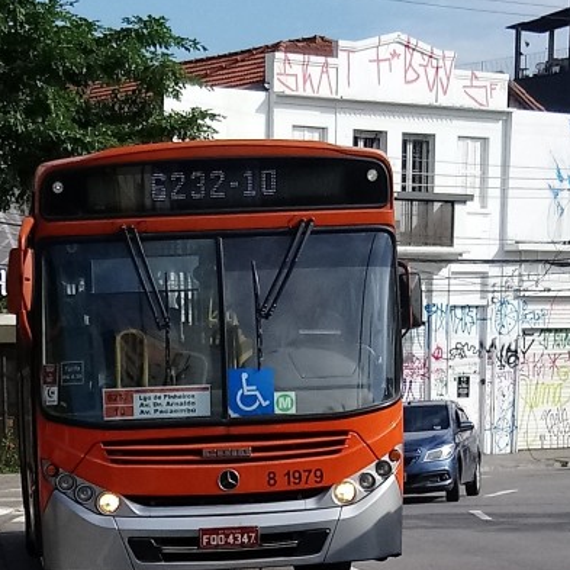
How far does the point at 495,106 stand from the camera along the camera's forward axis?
3638cm

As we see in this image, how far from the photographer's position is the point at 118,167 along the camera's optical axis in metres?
9.86

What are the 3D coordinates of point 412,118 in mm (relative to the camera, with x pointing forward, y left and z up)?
(35140, -3171, 4145)

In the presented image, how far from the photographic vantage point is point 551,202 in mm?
37238

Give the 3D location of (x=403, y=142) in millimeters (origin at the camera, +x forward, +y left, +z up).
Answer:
(35303, -2970, 3551)

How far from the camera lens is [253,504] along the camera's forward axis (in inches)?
372

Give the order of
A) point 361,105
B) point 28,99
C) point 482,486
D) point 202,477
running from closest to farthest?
point 202,477 < point 28,99 < point 482,486 < point 361,105

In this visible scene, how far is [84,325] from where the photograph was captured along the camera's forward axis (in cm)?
961

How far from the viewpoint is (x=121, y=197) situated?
987 centimetres

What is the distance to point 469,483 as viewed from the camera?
78.6 feet

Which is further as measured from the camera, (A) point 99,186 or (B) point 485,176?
(B) point 485,176

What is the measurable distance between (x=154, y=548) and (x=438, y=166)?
89.7 ft

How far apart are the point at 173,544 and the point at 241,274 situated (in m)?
1.91

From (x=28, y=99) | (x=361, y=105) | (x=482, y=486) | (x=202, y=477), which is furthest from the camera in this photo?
(x=361, y=105)

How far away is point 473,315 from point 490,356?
1.16m

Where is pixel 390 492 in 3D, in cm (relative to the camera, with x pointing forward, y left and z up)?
(979, -74, -145)

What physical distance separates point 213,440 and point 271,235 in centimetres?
151

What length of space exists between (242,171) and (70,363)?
1832mm

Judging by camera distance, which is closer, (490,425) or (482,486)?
(482,486)

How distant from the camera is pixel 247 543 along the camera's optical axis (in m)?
9.37

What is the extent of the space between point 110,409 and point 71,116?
12.3 metres

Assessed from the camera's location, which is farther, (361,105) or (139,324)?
(361,105)

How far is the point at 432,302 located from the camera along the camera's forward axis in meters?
35.6
